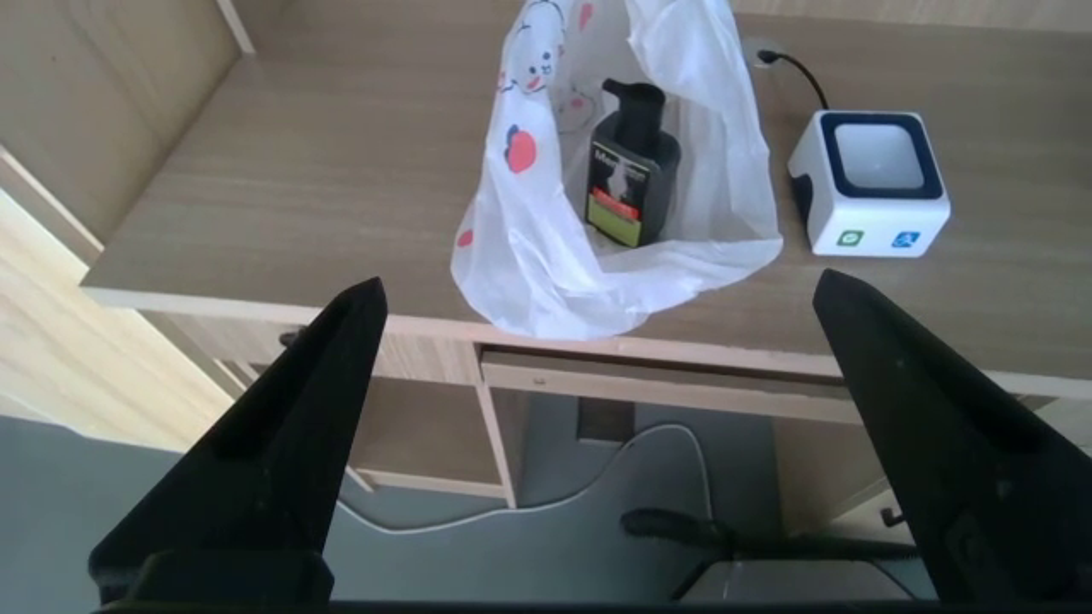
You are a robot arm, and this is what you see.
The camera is 377 millimetres above the table.
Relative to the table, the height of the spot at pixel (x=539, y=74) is 155 millimetres.
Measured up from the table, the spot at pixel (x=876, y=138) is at 65 millimetres.
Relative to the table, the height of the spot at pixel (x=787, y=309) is 0 millimetres.
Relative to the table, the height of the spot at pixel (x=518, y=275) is 72 millimetres.
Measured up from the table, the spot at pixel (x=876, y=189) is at 59 millimetres.
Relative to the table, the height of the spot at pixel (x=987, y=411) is 299 millimetres.
